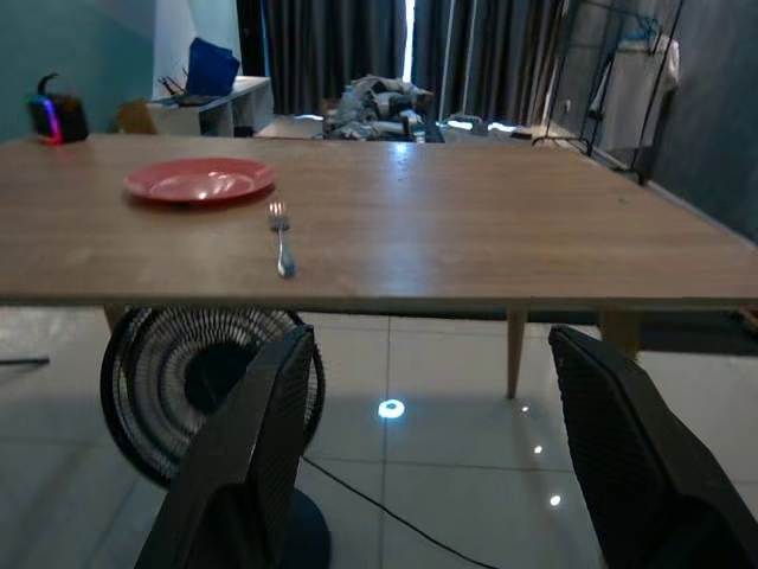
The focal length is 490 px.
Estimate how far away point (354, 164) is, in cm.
96.0
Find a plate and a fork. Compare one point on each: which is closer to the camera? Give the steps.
Plate: at (199, 180), depth ≈ 79.2 cm
Fork: at (280, 229), depth ≈ 62.4 cm
Comparison: 62.4 < 79.2
Answer: fork
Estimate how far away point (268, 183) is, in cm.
78.4
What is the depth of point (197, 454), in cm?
7.1
